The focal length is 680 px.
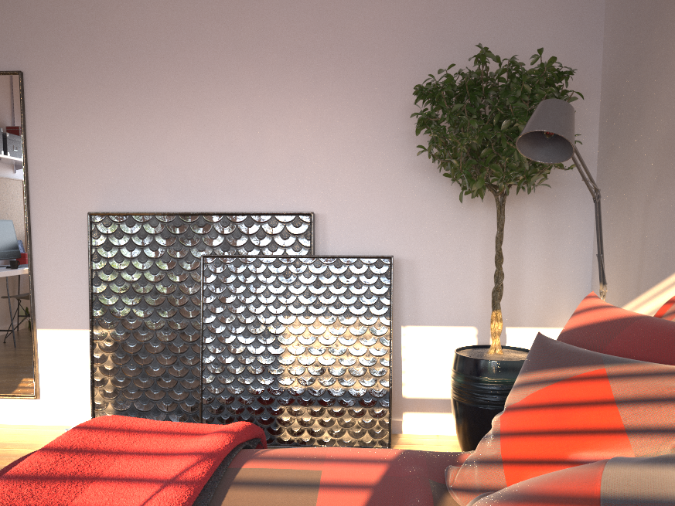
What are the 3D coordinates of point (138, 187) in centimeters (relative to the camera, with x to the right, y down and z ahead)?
(-111, -37, 382)

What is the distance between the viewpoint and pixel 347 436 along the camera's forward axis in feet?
11.7

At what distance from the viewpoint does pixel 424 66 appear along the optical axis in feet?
12.2

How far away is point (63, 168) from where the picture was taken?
3.84 meters

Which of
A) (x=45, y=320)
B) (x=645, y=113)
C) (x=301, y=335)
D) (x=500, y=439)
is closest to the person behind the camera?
(x=500, y=439)

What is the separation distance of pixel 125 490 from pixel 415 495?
0.68m

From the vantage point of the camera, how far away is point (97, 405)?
375 cm

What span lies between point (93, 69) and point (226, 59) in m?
0.74

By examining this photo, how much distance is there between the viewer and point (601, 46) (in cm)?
367

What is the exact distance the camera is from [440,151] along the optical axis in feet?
10.5

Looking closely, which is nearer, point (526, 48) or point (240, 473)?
point (240, 473)

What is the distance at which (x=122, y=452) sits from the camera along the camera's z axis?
1.79m

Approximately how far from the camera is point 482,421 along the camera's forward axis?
325cm

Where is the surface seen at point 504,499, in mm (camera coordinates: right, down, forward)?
(272, 401, 1098)

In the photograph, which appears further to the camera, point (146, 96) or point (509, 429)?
point (146, 96)

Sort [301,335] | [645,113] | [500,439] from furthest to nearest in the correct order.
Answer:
[301,335]
[645,113]
[500,439]

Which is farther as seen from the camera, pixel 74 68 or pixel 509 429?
pixel 74 68

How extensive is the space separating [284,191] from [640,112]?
1780 millimetres

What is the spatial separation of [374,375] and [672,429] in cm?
225

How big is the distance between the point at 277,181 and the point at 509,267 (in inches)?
52.9

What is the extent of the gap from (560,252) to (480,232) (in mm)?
437

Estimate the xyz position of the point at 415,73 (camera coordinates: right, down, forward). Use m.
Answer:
(0.41, -0.95, 3.72)

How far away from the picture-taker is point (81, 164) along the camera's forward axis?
3.83 meters
